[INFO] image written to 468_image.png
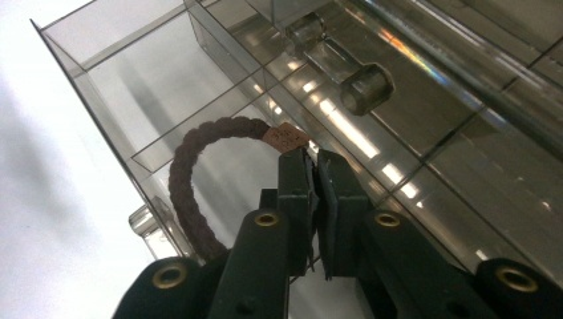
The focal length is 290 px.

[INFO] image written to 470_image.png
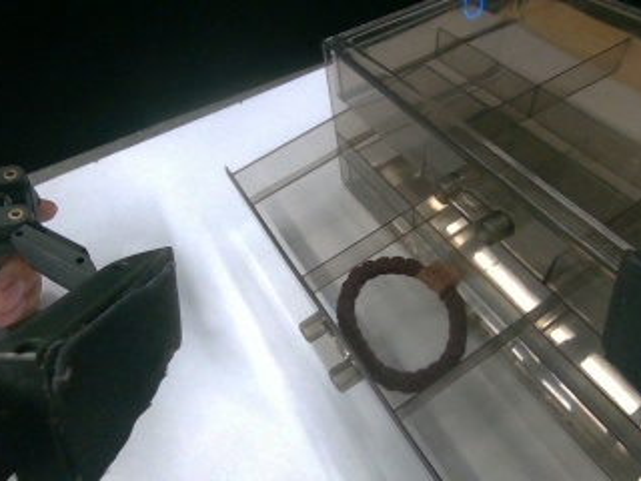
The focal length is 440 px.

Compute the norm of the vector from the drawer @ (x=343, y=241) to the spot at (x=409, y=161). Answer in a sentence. The real-world distance between the drawer @ (x=343, y=241) and the spot at (x=409, y=161) is approximately 8.5 cm.
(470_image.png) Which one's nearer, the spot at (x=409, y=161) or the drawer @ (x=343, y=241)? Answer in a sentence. Between the spot at (x=409, y=161) and the drawer @ (x=343, y=241), the one that comes first in depth is the spot at (x=409, y=161).
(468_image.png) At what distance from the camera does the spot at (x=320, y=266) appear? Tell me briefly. The spot at (x=320, y=266) is at a depth of 14.0 cm.
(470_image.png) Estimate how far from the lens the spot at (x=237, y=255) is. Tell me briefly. The depth of the spot at (x=237, y=255) is 27.5 cm.
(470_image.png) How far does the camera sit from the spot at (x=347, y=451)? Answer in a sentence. Measured from the camera, the spot at (x=347, y=451) is 19.8 cm away.
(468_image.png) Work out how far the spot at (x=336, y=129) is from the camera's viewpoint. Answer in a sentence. The camera sees the spot at (x=336, y=129) at a depth of 17.1 cm.
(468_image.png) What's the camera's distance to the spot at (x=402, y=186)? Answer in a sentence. Seen from the camera, the spot at (x=402, y=186) lies at a depth of 15.7 cm.
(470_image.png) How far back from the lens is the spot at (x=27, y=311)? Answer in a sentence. From where the picture was taken, the spot at (x=27, y=311) is about 21.2 cm away.
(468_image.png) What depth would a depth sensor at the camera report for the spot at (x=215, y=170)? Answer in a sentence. From where the picture was taken, the spot at (x=215, y=170) is about 16.0 cm away.
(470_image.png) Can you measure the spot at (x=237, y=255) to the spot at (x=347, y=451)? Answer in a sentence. The spot at (x=347, y=451) lies at a distance from the spot at (x=237, y=255) of about 13.3 cm.
